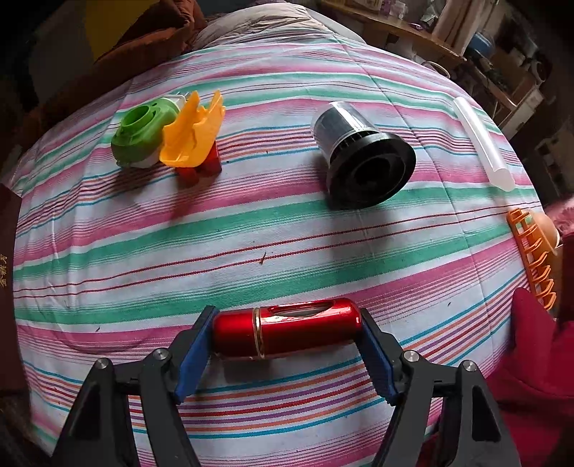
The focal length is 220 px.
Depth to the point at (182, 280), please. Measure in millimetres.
122 mm.
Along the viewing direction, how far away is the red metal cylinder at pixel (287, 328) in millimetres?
95 mm.
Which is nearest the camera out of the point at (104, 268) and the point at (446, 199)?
The point at (104, 268).
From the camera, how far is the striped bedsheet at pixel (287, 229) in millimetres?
135 mm.
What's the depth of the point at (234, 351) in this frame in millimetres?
93 mm.
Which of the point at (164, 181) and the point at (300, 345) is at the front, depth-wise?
The point at (300, 345).
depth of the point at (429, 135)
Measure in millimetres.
176 mm.
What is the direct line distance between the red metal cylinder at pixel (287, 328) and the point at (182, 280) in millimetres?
70 mm.
